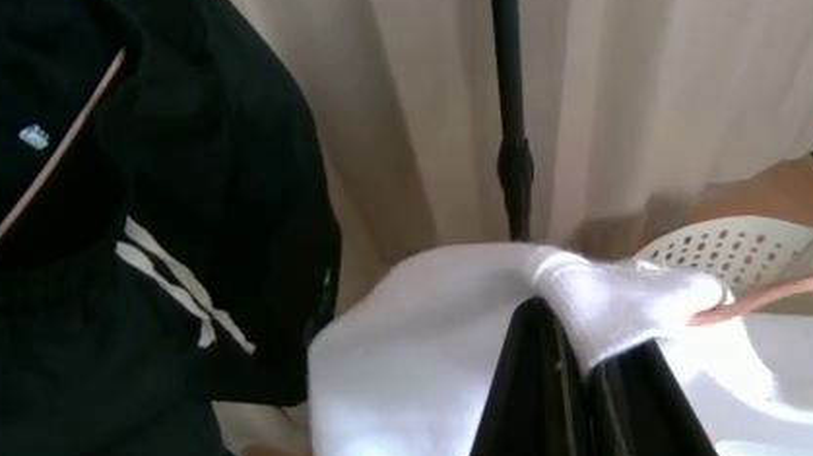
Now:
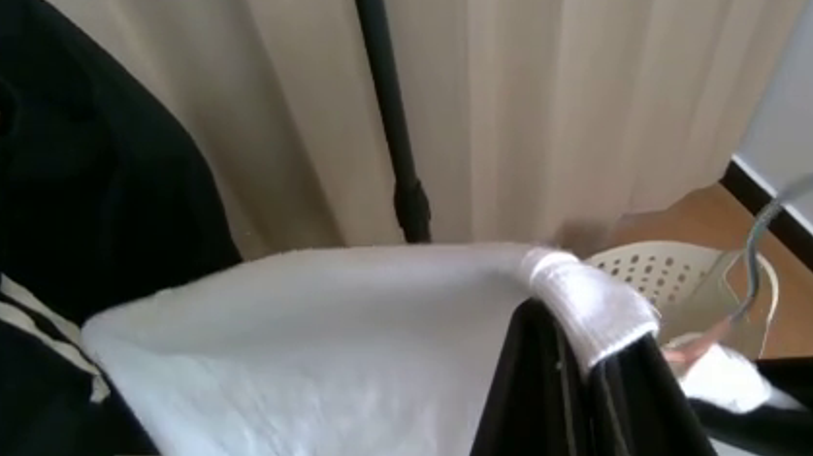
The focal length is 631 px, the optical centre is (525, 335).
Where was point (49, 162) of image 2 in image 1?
[168, 104]
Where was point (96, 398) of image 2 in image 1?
[203, 343]
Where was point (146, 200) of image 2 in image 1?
[252, 148]
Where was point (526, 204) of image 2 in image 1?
[613, 169]
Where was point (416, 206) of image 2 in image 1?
[520, 166]
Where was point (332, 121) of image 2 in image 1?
[429, 74]
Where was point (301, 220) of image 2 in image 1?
[391, 174]
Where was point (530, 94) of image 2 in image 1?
[630, 52]
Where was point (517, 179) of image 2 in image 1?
[606, 142]
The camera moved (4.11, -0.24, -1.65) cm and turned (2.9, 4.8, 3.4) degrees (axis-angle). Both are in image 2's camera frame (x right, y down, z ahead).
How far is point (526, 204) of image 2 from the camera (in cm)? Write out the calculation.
Same point in image 1: (613, 169)
Lens distortion: small
Corrected for the turn = (613, 169) rotated by (-2.9, -4.8, -3.4) degrees = (550, 201)
Parallax in x = 550 - 526 = 24 px
Pixels from centre = 550 - 525 = 25 px
Depth = (focal length * move right - pixels from centre * move ahead) / parallax = (631 * 4.11 - 25 * (-1.65)) / 24 = (2593.41 - (-41.25)) / 24 = 2634.66 / 24 = 109.8 cm
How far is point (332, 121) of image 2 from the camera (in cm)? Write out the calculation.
Same point in image 1: (429, 74)
Lens distortion: small
Corrected for the turn = (429, 74) rotated by (-2.9, -4.8, -3.4) degrees = (362, 114)
Parallax in x = 362 - 332 = 30 px
Pixels from centre = 362 - 525 = -163 px
Depth = (focal length * move right - pixels from centre * move ahead) / parallax = (631 * 4.11 - (-163) * (-1.65)) / 30 = (2593.41 - 268.95) / 30 = 2324.46 / 30 = 77.5 cm
